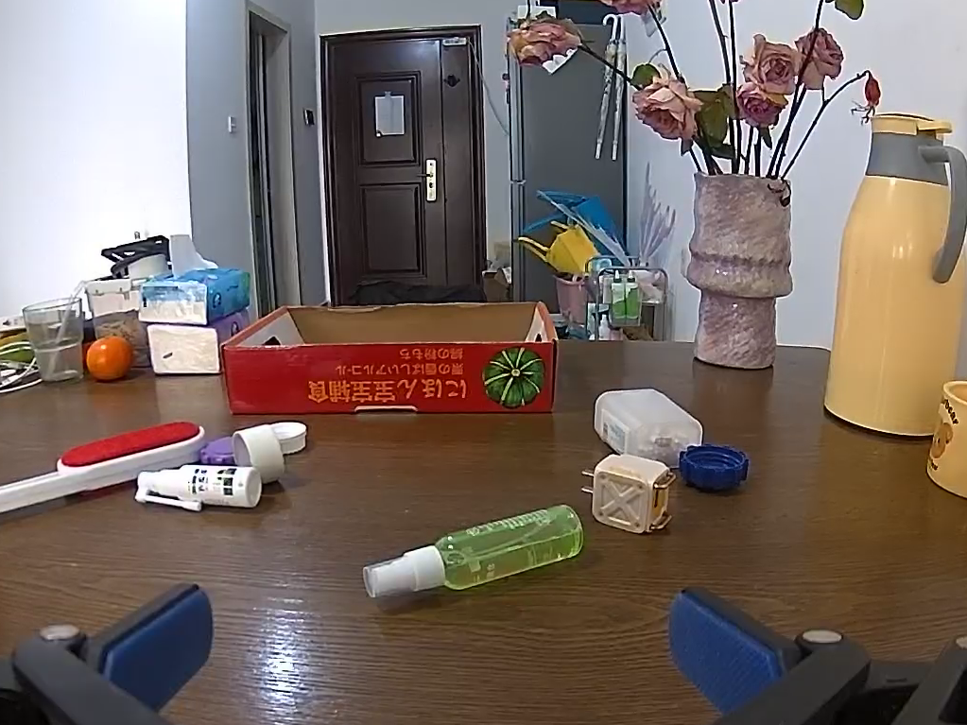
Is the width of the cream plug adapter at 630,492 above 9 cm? No.
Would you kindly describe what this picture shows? Two blue-padded gripper jaws face a brown wooden table holding bottles, caps, a red box, a vase of roses and a yellow thermos, with a dark door and a fridge-like grey cabinet behind.
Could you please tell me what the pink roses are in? The pink roses are in a rough-textured, pinkish-grey vase.
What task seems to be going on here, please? Possibly picking up tabletop items
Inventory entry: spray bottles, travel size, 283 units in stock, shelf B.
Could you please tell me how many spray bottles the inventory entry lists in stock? 283 units
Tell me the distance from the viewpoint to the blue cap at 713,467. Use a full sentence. The photo places the blue cap at 713,467 at a depth of 50.3 cm.
